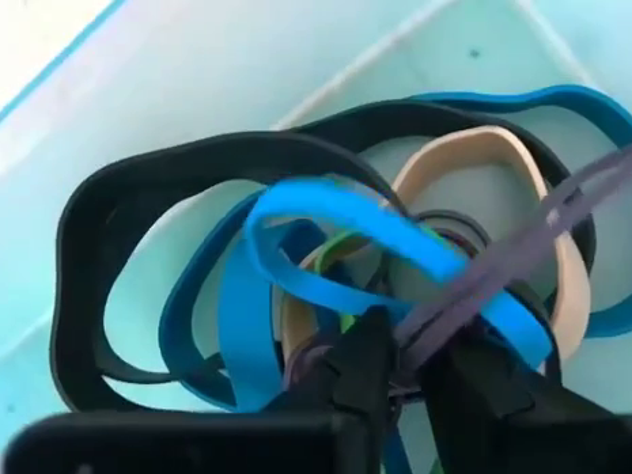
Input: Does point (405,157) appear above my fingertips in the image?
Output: Yes.
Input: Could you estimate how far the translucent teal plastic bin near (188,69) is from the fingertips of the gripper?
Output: It measures 107 mm.
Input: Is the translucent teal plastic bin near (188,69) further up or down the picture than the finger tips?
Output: In the picture, the translucent teal plastic bin near (188,69) appears further up.
